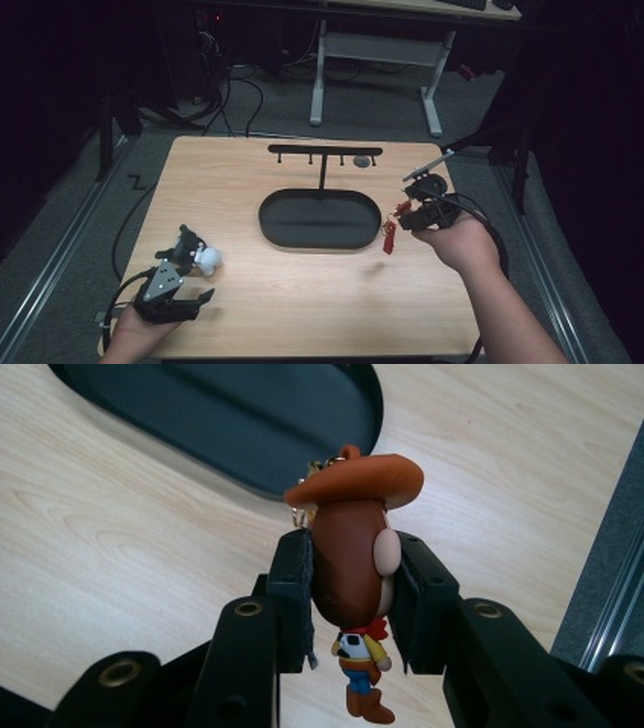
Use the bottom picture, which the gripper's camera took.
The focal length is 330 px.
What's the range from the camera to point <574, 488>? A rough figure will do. Estimated at 31 cm.
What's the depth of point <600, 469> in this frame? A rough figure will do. Maybe 32 cm.
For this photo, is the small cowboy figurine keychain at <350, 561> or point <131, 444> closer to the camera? The small cowboy figurine keychain at <350, 561> is in front.
